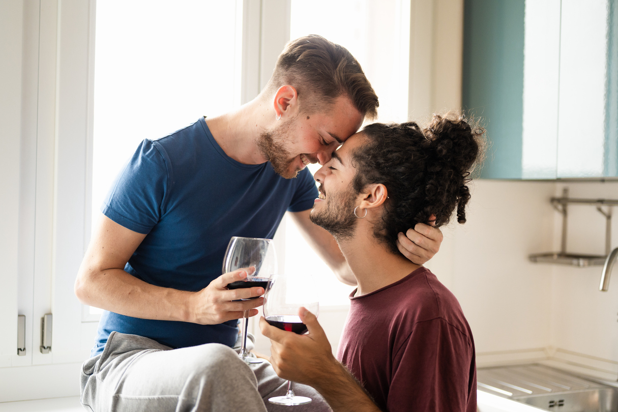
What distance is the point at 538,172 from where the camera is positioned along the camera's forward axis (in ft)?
7.42

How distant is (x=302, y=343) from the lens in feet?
3.69

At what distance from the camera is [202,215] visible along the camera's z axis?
1635 millimetres

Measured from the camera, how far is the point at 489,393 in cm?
208

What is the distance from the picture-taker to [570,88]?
2108 mm

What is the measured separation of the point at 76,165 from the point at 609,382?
2399 millimetres

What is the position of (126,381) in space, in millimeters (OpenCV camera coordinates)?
(-444, 427, 1295)

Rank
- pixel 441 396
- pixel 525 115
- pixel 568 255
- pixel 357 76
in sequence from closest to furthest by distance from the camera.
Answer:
1. pixel 441 396
2. pixel 357 76
3. pixel 525 115
4. pixel 568 255

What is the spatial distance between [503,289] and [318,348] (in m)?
1.93

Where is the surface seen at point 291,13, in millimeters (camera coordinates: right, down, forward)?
(-79, -875, 2428)

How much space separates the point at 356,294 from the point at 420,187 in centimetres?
35

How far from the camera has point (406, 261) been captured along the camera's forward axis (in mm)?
1419

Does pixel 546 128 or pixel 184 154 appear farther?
pixel 546 128

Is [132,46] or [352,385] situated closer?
[352,385]

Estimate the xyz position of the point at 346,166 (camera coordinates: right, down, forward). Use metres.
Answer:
(0.11, -0.11, 1.49)

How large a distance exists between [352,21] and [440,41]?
0.46 meters

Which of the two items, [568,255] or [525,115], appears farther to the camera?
[568,255]

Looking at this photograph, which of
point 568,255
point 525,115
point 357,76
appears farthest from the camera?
point 568,255

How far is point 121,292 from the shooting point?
1.45 metres

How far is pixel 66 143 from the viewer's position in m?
1.98

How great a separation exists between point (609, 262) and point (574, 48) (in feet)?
3.12

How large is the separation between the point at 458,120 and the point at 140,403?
3.49 feet

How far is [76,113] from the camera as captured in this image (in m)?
1.99
